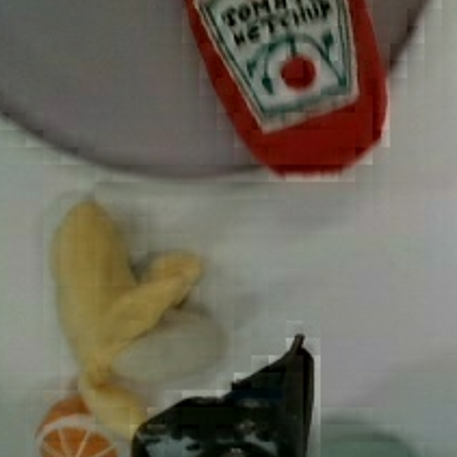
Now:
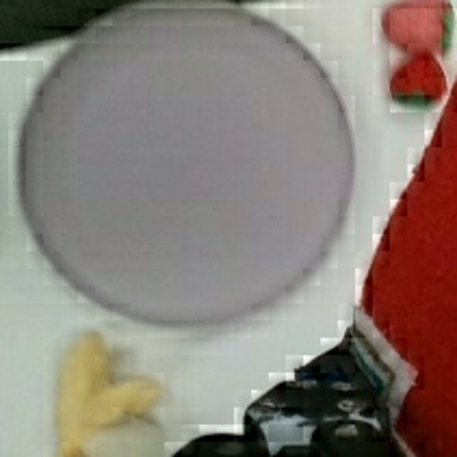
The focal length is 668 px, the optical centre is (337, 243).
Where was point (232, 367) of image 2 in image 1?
out of view
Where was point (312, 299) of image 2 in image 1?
out of view
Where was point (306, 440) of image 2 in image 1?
on the gripper
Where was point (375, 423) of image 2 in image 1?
on the gripper
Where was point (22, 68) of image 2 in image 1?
out of view
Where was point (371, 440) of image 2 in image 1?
on the gripper
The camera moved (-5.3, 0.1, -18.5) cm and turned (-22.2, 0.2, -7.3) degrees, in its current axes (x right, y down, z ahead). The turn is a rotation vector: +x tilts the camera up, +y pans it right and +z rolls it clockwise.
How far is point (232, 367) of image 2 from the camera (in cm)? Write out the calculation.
In image 1: out of view, so can't triangulate
Depth ≈ 51.4 cm
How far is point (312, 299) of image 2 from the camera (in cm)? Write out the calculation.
In image 1: out of view, so can't triangulate
Depth ≈ 50.9 cm
